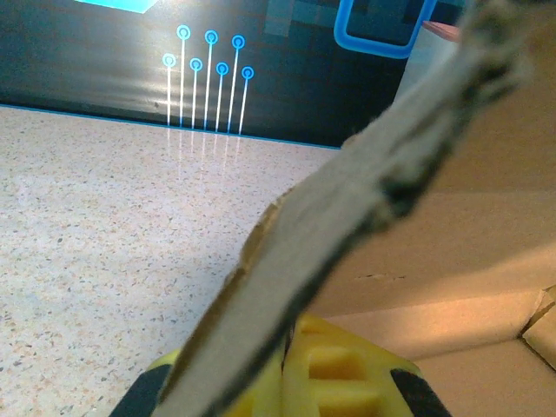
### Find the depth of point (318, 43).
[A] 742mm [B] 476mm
B

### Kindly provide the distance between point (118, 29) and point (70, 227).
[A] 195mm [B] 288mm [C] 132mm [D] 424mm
B

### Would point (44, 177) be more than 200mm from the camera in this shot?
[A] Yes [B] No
A

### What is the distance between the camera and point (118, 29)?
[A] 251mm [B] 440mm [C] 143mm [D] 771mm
B

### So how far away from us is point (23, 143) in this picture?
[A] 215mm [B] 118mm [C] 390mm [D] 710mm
C

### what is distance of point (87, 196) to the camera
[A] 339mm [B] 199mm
A

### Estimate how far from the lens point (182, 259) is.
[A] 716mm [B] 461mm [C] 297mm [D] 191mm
C

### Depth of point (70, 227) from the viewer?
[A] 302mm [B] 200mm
A

